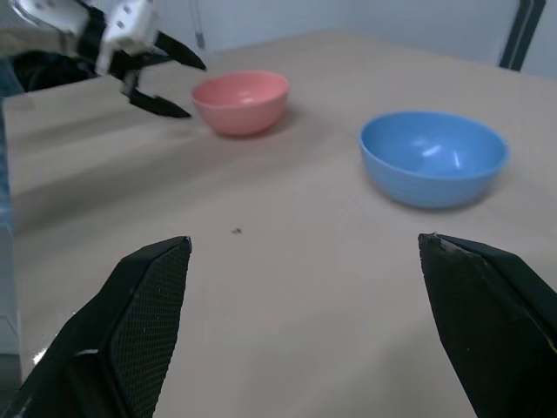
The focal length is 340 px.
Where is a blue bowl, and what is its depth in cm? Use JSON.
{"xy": [433, 158], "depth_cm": 35.9}
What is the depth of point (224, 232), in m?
0.31
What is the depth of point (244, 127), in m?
0.42
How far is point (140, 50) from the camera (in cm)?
37.6
